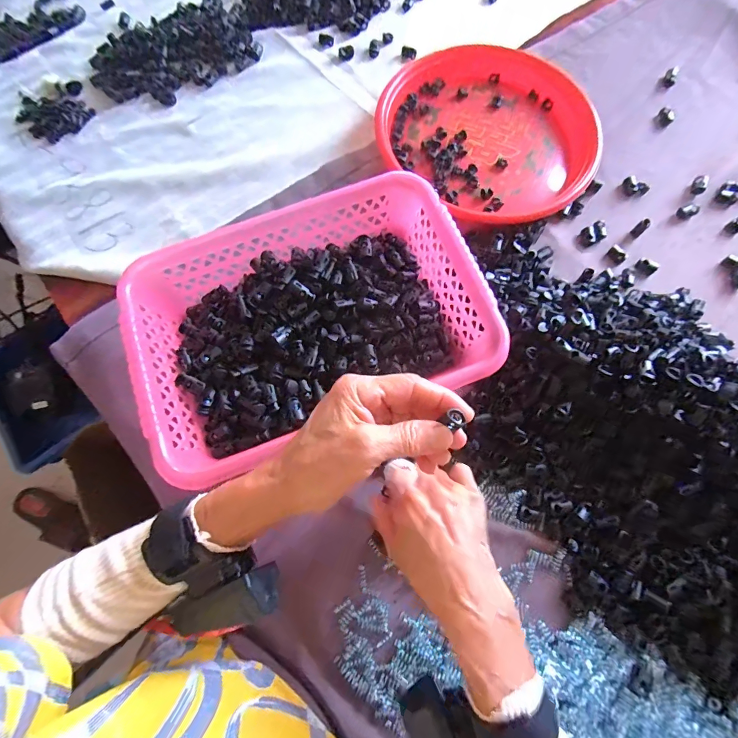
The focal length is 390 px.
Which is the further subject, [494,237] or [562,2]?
[562,2]

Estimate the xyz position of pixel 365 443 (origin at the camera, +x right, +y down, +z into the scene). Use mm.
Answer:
(-2, 42, 214)

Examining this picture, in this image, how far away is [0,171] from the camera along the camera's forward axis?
474 mm

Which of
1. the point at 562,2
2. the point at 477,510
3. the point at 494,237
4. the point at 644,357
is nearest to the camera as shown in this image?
the point at 477,510

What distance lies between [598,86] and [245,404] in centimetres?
58.8

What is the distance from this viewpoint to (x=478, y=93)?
495 mm

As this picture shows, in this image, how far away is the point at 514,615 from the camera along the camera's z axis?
0.262 m

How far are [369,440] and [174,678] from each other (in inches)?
8.48

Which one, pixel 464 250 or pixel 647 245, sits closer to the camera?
pixel 464 250

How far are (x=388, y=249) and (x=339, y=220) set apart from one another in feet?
0.208

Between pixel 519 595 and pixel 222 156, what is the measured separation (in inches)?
22.90

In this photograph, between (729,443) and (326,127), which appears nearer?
(729,443)

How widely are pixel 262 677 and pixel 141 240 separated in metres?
0.463

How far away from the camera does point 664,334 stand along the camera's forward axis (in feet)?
1.152

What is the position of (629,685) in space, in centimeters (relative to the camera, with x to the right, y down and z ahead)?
(20.2, 24.6, 30.0)

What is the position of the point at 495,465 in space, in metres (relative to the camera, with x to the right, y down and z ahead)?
(0.118, 0.090, 0.360)

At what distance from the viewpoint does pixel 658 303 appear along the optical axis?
392mm

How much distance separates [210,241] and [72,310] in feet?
0.670

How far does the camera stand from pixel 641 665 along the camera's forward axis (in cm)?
30.4

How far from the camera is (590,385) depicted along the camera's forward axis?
1.113 feet

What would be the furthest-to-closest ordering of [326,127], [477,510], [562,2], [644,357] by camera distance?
1. [562,2]
2. [326,127]
3. [644,357]
4. [477,510]

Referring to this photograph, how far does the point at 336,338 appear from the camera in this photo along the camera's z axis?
0.366 metres
